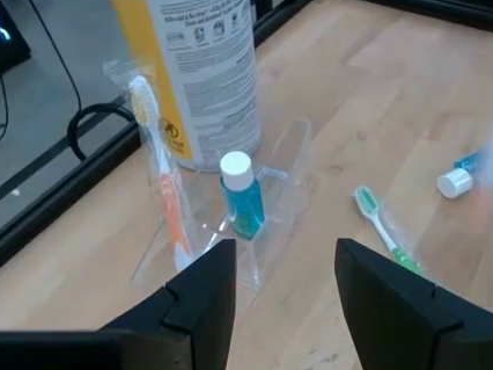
<question>how much distance between gripper fingers and the small blue bottle at (x=240, y=183)
Options: 16.9 centimeters | 28.2 centimeters | 47.0 centimeters | 78.3 centimeters</question>
<answer>16.9 centimeters</answer>
